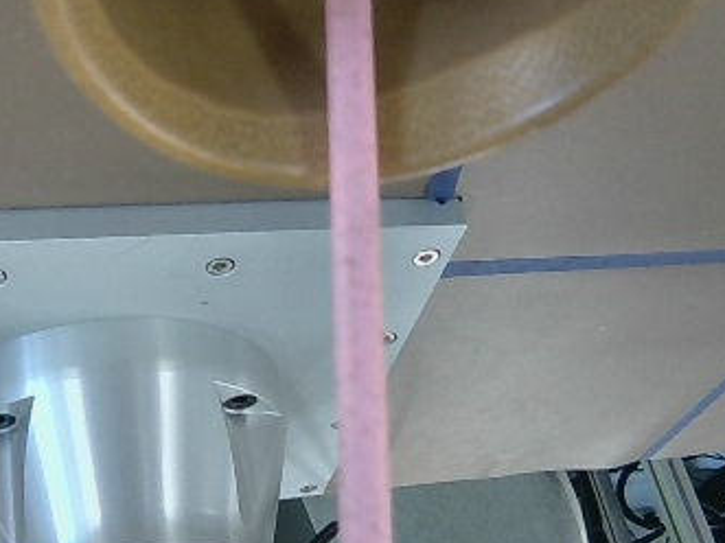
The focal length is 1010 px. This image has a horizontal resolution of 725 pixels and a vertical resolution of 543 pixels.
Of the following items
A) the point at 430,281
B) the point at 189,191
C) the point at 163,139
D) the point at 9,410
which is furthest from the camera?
the point at 430,281

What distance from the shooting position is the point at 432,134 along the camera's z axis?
0.621 feet

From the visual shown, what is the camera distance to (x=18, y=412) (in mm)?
365

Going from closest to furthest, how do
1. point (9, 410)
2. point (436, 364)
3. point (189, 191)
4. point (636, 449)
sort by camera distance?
point (189, 191), point (9, 410), point (436, 364), point (636, 449)

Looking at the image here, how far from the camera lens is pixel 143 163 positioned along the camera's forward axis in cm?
32.3

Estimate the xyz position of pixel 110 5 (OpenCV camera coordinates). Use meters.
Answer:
(-0.040, -0.042, 0.160)

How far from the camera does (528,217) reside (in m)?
0.401

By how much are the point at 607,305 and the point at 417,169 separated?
1.014 feet

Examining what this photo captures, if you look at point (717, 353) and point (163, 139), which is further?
point (717, 353)

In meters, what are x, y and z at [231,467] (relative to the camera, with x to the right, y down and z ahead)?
(-0.052, 0.077, 0.393)

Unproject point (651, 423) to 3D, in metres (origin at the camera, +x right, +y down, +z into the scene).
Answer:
(0.175, 0.093, 0.626)

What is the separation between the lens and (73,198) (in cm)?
33.0

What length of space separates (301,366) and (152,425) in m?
0.092

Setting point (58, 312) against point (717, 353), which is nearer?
point (58, 312)

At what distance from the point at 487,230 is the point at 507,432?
0.220m

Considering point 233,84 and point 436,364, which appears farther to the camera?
point 436,364

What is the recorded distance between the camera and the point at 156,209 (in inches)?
13.52

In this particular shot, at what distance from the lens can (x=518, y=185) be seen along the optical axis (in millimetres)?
380

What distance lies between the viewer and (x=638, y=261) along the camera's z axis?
1.474 ft

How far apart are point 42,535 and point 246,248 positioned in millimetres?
126

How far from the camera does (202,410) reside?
0.383 m

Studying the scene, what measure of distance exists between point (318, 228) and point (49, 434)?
4.86 inches
